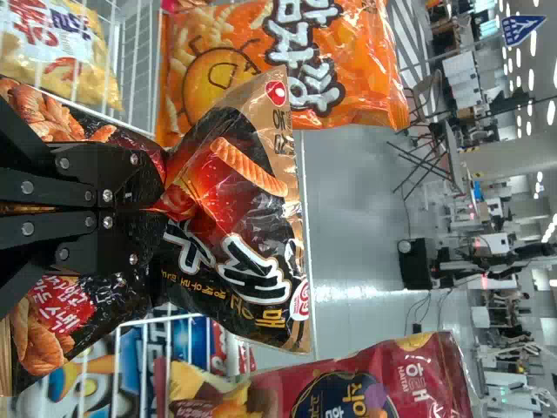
Input: Depth to the spot at pixel (x=305, y=401), please.
Output: It's about 9 inches away.
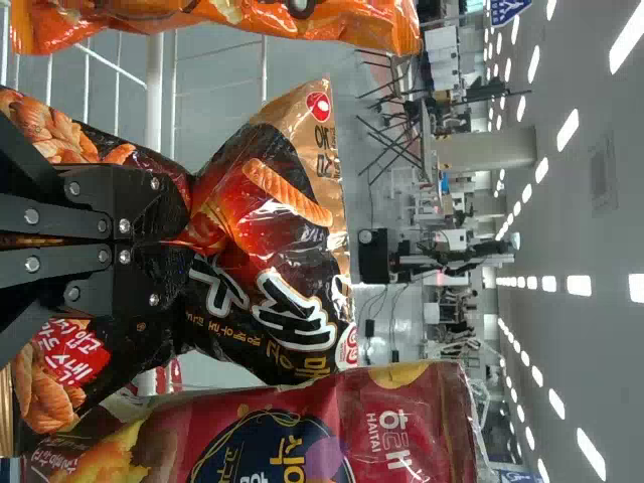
Input: Depth to the spot at pixel (x=236, y=242), please.
Output: It's about 7 inches away.
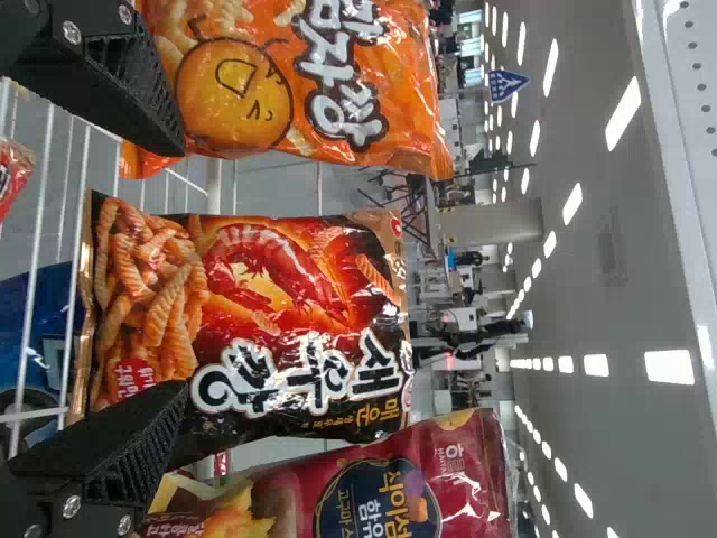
Input: Depth to the spot at pixel (x=369, y=395), please.
Output: It's about 11 inches away.
